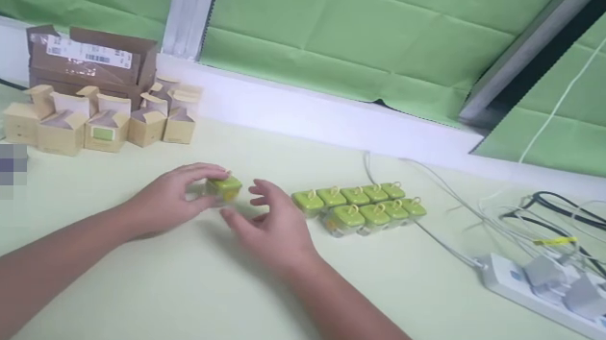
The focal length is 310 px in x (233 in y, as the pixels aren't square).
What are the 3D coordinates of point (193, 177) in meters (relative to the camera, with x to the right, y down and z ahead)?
(-0.142, 0.013, 0.392)

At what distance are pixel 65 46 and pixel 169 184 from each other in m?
0.34

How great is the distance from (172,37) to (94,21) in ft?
0.69

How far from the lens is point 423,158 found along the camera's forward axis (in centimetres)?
83.6

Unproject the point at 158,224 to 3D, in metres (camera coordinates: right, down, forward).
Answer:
(-0.158, 0.078, 0.337)

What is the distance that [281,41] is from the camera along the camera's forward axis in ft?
2.09

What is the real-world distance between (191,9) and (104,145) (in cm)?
41.1

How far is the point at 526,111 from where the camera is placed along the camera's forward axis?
76.6 cm

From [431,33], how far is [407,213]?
0.53m

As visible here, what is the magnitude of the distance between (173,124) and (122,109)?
0.310 feet

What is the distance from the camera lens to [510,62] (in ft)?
2.47

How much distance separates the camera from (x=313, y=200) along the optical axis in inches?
19.45

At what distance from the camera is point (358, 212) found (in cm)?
50.1

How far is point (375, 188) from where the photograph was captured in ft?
1.91

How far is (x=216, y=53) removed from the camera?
0.65 meters

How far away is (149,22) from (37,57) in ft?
1.04

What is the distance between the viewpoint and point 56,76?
0.43 m

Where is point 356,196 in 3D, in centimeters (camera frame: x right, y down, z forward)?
(8.5, 5.4, 54.8)
